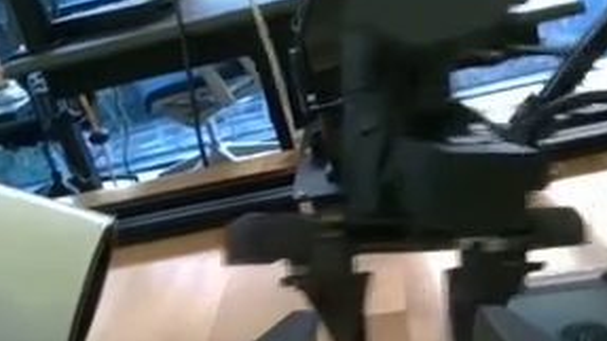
Q: Depth estimate for the spot at pixel 371,106, please. Measure in centimeters. Round it. Don't use digits.
A: Thirty-five centimetres.
Q: From the camera's point of view, which is nearer: the spot at pixel 595,206 or the spot at pixel 428,111?
A: The spot at pixel 428,111.
Q: distance from camera to the spot at pixel 358,126? Measure in centimeters. Round it. Don't use digits.
A: Thirty-six centimetres.
Q: Tell me the distance from the viewpoint to the spot at pixel 415,183. Measure in centimeters. Round it. Don't use digits.
A: Thirty-one centimetres.
Q: Looking at this photo, what's the depth of the spot at pixel 398,18? Measure in centimeters. Round it. Don't use digits.
A: Twenty-eight centimetres.
Q: Give me the range from the camera to the spot at pixel 383,284. Measure in centimeters. Round it. Don't use digits.
A: Fifty centimetres.
